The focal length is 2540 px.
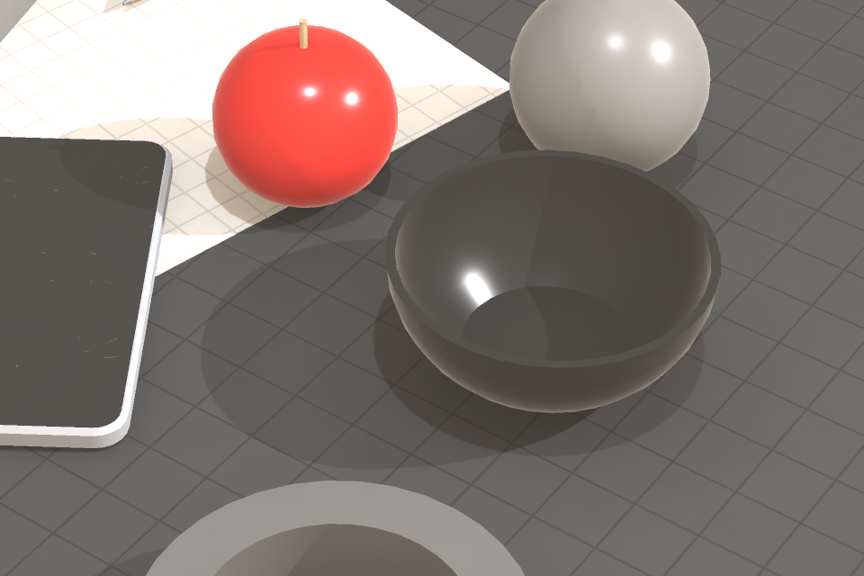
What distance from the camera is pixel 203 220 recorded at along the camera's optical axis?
2.749ft

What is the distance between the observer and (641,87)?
32.03 inches

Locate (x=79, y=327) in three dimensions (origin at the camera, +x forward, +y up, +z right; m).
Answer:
(0.785, -0.012, -0.109)

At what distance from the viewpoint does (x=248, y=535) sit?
0.699 metres

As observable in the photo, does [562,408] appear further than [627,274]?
No

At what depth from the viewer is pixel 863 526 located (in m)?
0.739

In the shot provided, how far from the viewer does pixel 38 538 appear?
2.395 ft

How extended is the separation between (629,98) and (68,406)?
8.03 inches

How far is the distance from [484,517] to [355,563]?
0.046 meters

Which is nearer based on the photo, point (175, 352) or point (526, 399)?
point (526, 399)

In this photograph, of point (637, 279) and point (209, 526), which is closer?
point (209, 526)

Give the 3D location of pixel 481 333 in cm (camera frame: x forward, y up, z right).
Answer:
(79.3, -1.4, 1.6)

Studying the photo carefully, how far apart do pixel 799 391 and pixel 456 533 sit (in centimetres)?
13.8

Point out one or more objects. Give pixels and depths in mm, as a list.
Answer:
- ball [610,78]: 812 mm

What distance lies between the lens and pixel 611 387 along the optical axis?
2.424 ft

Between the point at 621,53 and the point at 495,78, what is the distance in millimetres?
95

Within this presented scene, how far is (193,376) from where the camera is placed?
0.782 meters

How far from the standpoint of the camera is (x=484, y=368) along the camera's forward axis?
0.735 metres
